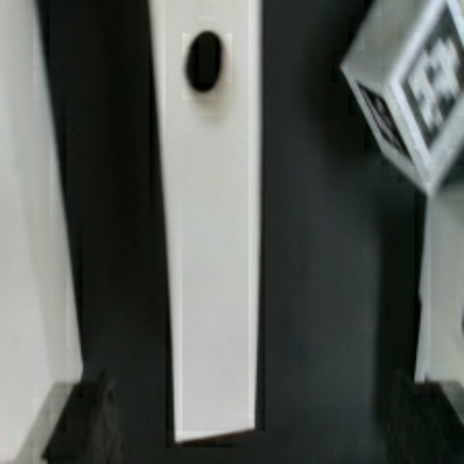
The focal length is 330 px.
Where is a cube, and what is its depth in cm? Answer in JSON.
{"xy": [404, 65], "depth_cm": 10.7}
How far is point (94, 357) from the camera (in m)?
0.144
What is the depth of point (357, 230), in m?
0.151
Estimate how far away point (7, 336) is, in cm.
10.3
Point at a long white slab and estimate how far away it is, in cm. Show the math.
Location: (210, 141)
Endpoints: (166, 220), (259, 220)
Size in pixels = 259 - 166 = 93 px
True size ≈ 3.0 cm
Depth = focal length · true size / size in pixels = 330 · 3.0 / 93 = 10.6 cm
